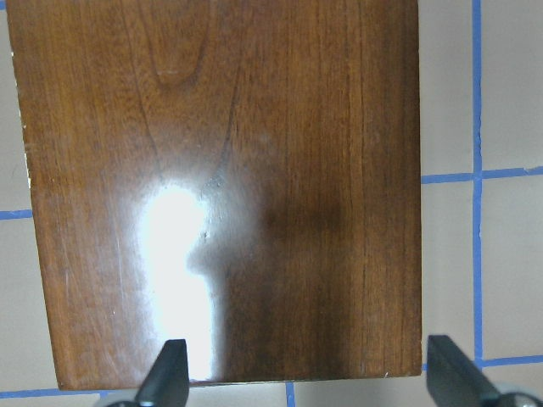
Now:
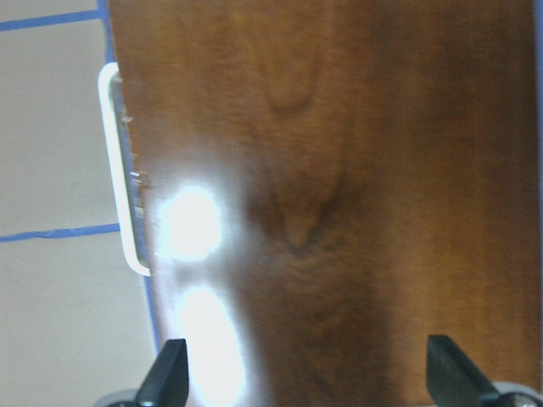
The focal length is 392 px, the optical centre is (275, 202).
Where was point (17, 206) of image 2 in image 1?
out of view
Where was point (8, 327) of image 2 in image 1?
out of view
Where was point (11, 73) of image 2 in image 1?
out of view
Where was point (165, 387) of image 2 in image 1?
on the gripper
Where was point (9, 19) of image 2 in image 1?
out of view
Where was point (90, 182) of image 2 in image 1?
[17, 157]
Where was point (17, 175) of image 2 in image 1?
out of view
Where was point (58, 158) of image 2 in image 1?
out of view
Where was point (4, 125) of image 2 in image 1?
out of view
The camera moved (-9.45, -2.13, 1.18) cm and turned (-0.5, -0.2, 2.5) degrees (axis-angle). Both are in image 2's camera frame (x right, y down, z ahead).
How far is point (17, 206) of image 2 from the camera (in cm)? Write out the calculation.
In image 1: out of view, so can't triangulate
Depth ≈ 46.3 cm
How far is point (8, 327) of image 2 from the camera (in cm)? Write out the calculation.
In image 1: out of view, so can't triangulate
Depth ≈ 48.1 cm
